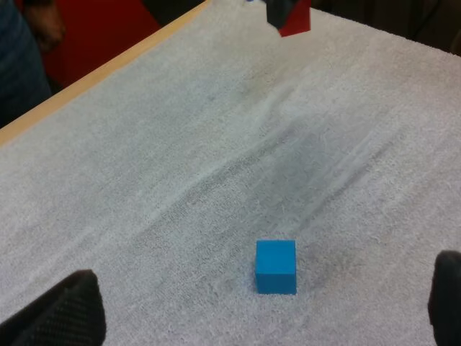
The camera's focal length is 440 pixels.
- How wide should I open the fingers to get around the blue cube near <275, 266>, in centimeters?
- 4.0 centimeters
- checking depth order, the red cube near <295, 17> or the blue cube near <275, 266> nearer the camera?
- The blue cube
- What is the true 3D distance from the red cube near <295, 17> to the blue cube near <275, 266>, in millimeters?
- 293 millimeters
